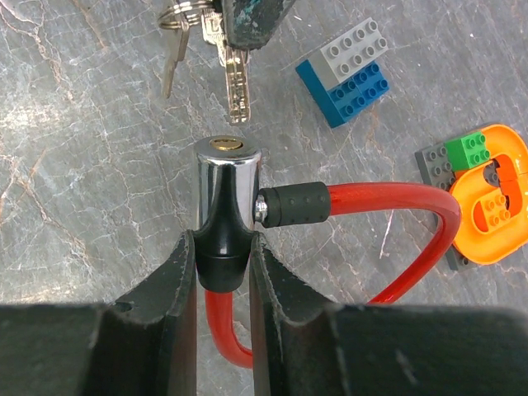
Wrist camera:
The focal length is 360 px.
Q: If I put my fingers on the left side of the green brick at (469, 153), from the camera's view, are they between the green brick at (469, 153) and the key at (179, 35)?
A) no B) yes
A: B) yes
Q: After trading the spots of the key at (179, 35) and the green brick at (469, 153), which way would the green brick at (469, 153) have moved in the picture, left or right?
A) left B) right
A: A) left
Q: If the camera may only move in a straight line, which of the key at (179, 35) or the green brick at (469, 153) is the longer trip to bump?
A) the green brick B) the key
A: A) the green brick
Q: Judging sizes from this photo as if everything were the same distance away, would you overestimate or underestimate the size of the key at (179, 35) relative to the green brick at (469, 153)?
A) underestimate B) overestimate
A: B) overestimate
